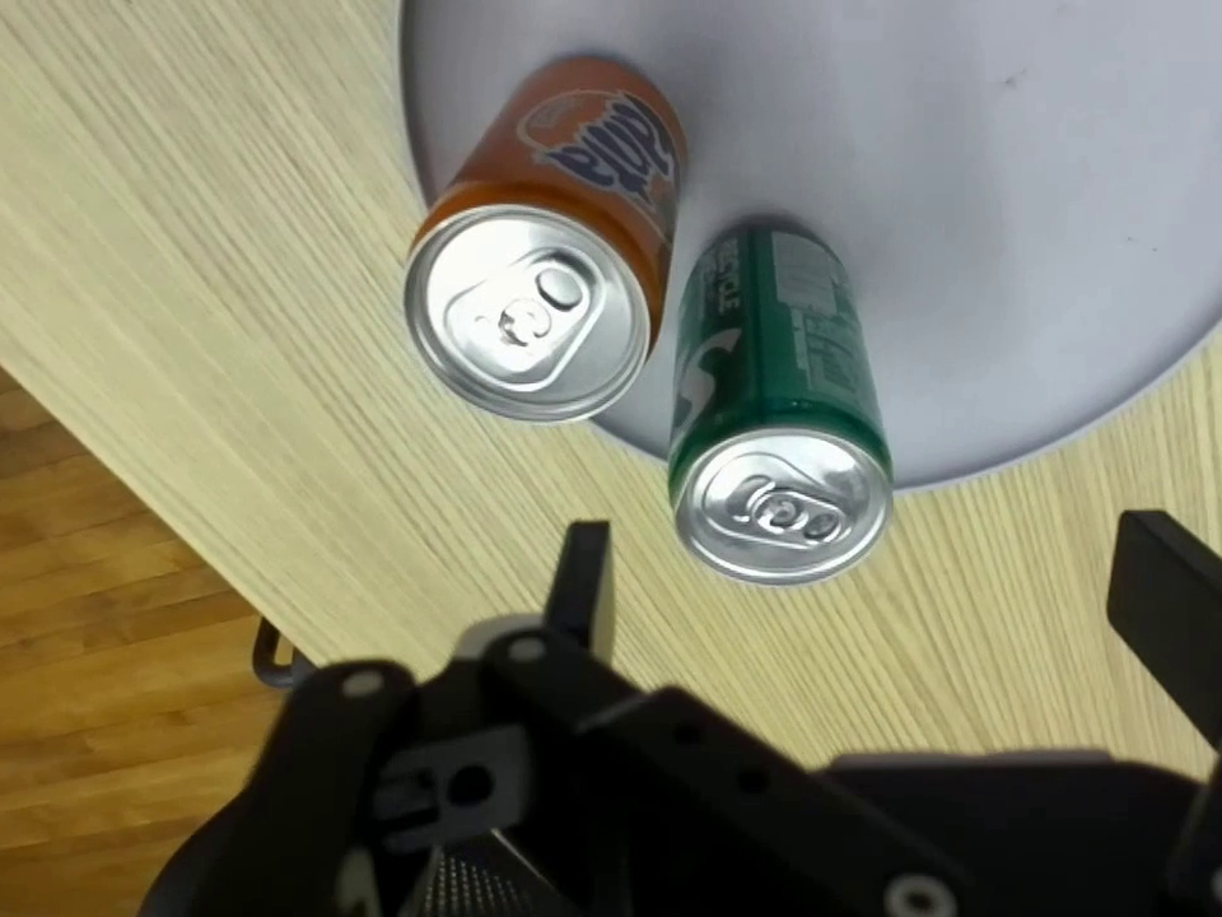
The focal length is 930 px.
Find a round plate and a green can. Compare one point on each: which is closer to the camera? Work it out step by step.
Round plate: at (1049, 217), depth ≈ 28.9 cm
Green can: at (780, 357), depth ≈ 23.1 cm
Depths: 23.1 < 28.9
Answer: green can
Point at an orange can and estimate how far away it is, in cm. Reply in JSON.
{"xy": [559, 242], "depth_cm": 19.0}
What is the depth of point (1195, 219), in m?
0.28
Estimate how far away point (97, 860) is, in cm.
196.1
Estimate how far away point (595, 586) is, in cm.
13.2
